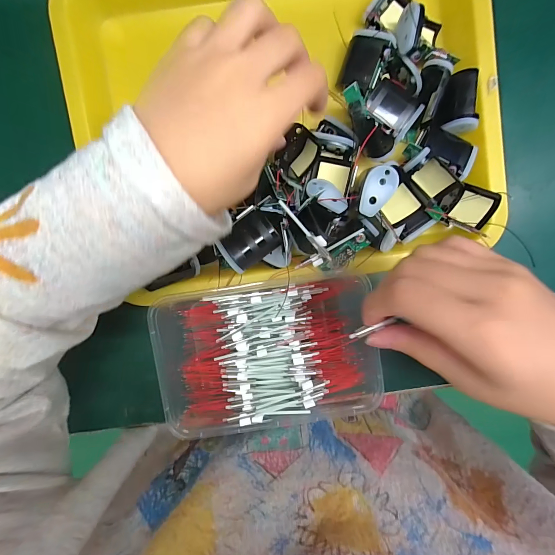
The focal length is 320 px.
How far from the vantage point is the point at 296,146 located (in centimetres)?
24.9

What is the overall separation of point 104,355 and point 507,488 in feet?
1.099

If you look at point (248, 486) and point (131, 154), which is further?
point (248, 486)

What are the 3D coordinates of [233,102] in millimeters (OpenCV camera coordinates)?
(-19, -77, 140)

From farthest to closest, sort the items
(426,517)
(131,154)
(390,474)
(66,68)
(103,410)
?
(103,410)
(66,68)
(390,474)
(426,517)
(131,154)

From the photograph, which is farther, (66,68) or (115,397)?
(115,397)

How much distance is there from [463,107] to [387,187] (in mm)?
104

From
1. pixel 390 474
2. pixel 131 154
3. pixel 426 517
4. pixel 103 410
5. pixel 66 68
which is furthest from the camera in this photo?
pixel 103 410

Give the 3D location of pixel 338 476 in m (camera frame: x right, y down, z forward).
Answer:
(0.042, 0.138, 0.221)

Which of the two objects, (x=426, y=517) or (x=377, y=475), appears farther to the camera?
(x=377, y=475)

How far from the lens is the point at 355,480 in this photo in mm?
217

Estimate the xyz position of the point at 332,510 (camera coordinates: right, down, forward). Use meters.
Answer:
(0.035, 0.147, 0.202)

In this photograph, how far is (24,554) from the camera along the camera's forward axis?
16.0cm

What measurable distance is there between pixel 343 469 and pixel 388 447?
42mm

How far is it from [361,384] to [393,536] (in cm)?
9.8

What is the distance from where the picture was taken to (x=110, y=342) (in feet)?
0.949

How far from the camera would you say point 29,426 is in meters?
0.196

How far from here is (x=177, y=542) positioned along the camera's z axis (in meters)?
0.181

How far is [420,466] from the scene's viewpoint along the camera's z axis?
227 millimetres

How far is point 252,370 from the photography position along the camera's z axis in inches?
10.18

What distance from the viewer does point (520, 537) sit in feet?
0.644

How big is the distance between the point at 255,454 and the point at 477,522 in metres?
0.146

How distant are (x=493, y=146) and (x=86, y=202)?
291 millimetres
